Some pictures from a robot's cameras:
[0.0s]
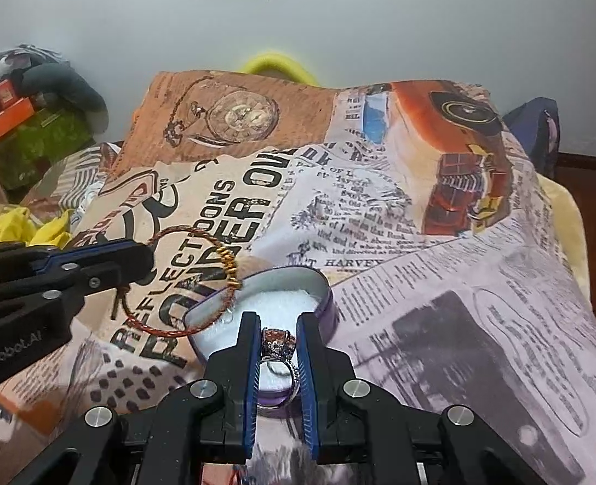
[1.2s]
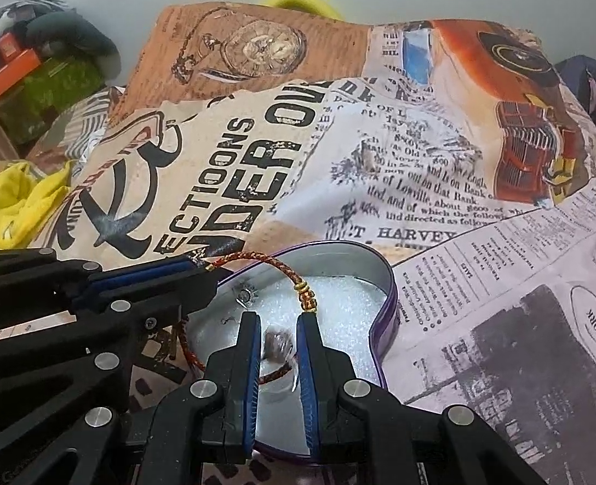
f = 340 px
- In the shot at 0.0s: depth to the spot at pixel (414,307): 0.227 m
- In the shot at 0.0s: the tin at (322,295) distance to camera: 0.223 m
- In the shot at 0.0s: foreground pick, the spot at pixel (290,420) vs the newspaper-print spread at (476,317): the spot at pixel (290,420)
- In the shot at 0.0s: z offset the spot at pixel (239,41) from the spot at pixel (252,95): 0.615 m
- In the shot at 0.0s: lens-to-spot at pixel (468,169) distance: 0.405 m
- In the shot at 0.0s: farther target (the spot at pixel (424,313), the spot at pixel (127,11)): the spot at pixel (127,11)
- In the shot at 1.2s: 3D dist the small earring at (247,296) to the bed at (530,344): 0.146 m
